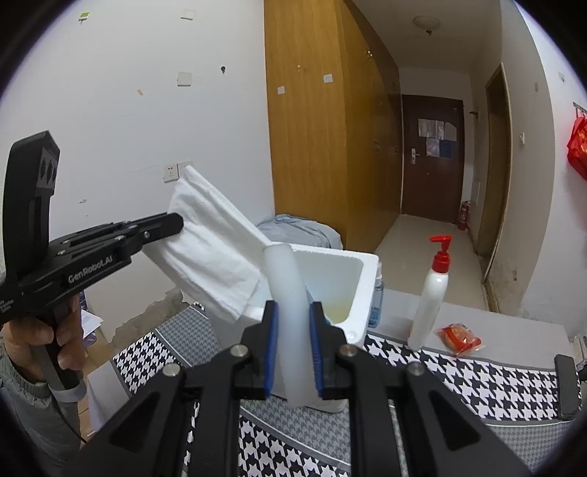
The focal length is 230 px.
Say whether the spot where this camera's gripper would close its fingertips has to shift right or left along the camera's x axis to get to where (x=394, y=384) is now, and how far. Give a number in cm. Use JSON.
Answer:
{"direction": "right", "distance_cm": 3.4}

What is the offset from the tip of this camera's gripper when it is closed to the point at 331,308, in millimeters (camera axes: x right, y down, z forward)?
(59, 58, 220)

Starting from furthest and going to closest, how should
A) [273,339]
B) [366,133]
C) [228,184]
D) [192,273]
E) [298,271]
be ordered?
[366,133], [228,184], [192,273], [298,271], [273,339]

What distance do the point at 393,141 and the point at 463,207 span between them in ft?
5.07

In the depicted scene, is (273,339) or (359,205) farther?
(359,205)

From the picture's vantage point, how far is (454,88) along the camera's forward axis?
82.07 inches

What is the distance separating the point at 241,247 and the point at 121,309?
1093 millimetres

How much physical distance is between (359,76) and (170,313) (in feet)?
6.63

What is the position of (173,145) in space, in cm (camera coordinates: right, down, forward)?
(-61.3, -52.9, 93.3)

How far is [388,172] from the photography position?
7.502 ft

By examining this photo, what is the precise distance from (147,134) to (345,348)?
3.853 ft

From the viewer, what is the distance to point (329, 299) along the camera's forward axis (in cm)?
34.7

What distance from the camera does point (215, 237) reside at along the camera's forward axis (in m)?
0.20

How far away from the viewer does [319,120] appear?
123.6cm

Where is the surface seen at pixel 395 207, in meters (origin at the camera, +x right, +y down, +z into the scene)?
(1.482, -0.623, 3.018)

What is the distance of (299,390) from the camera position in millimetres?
99

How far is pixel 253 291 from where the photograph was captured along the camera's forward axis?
0.659ft

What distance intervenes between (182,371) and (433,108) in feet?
12.94

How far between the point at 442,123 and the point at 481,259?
2145 mm

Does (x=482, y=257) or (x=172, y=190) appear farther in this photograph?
(x=482, y=257)

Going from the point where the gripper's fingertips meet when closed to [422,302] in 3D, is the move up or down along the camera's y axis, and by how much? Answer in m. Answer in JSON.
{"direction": "down", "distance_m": 0.044}

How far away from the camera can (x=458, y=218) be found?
2915mm

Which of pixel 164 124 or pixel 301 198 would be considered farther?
pixel 301 198

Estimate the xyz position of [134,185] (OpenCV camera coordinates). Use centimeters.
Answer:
(-74.4, -30.1, 82.2)

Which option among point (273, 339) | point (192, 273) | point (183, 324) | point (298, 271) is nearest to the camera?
point (273, 339)

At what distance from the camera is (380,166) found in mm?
1964

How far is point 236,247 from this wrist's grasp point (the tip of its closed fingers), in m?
0.10
